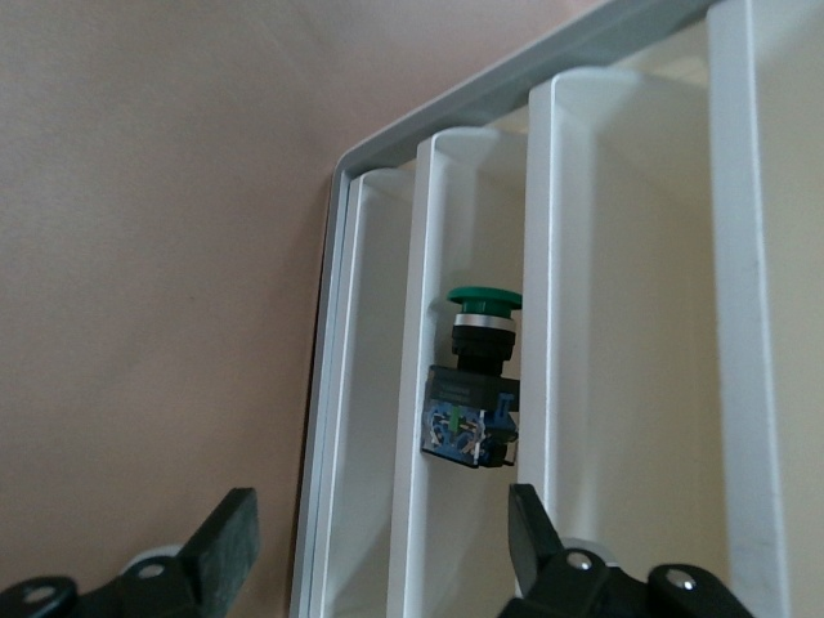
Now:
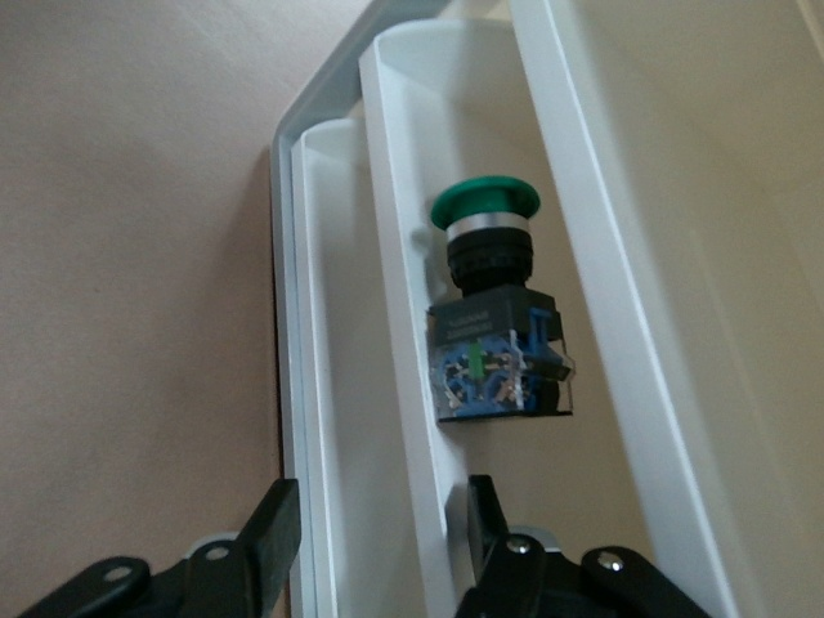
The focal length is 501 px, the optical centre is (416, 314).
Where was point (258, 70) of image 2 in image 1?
[333, 92]
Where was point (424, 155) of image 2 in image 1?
[459, 241]
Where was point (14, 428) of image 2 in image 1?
[131, 403]
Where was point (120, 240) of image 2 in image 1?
[209, 257]
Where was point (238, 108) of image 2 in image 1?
[312, 132]
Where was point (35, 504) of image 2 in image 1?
[141, 457]
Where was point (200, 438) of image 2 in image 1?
[252, 418]
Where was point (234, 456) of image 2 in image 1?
[275, 433]
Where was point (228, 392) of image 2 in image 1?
[276, 383]
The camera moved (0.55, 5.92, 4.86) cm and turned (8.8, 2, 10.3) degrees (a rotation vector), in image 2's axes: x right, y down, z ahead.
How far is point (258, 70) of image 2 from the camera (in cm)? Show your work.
In image 1: (333, 92)
Lens distortion: small
Without the rotation = (333, 92) rotated by (-8.8, -2, -10.3) degrees = (290, 196)
Parallax in y = 196 - 70 = 126 px
Pixels from centre = 196 - 314 = -118 px
Depth = (focal length · move down - pixels from centre · move ahead) / parallax = (501 · 5.92 - (-118) · 4.86) / 126 = (2965.92 - (-573.48)) / 126 = 3539.4 / 126 = 28.1 cm
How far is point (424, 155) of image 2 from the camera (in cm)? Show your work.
In image 1: (459, 241)
Lens distortion: small
Without the rotation = (459, 241) rotated by (-8.8, -2, -10.3) degrees = (434, 313)
Parallax in y = 313 - 155 = 158 px
Pixels from centre = 313 - 314 = -1 px
Depth = (focal length · move down - pixels from centre · move ahead) / parallax = (501 · 5.92 - (-1) · 4.86) / 158 = (2965.92 - (-4.86)) / 158 = 2970.78 / 158 = 18.8 cm
